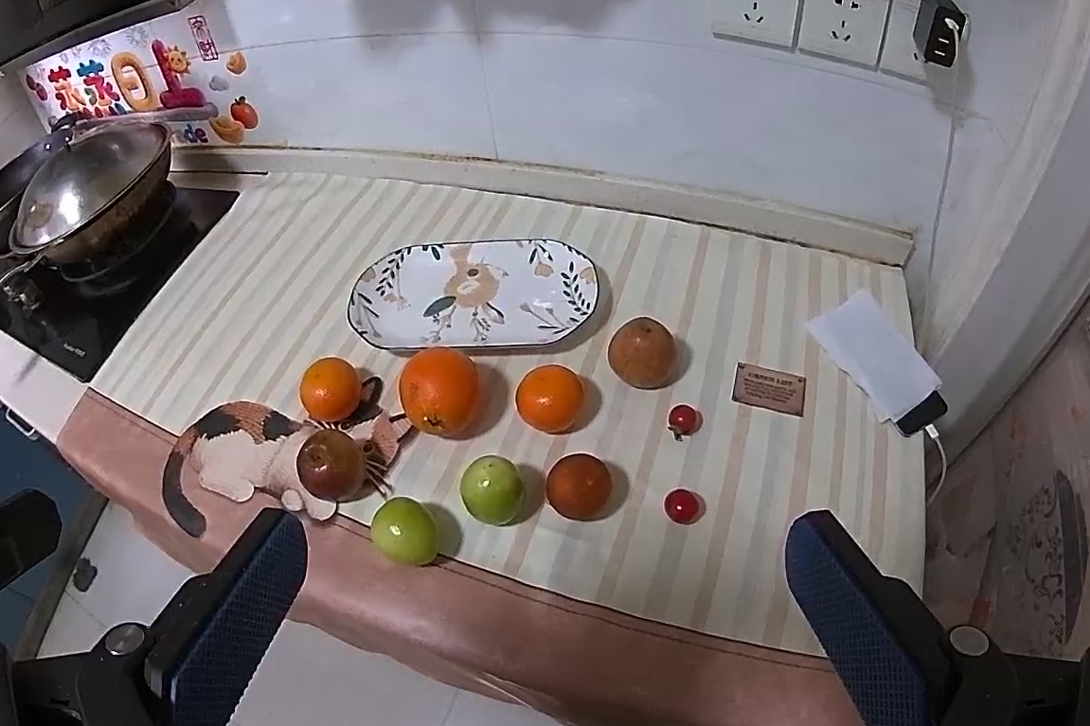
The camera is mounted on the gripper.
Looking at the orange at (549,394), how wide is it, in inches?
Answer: I'd say 2.4 in.
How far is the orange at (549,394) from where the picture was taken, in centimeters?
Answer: Its depth is about 51.9 cm.
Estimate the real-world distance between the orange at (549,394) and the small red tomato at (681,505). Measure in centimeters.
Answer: About 15.1 cm.
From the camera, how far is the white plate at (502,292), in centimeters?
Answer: 65.1 cm.
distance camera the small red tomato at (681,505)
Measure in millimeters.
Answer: Around 472 mm.
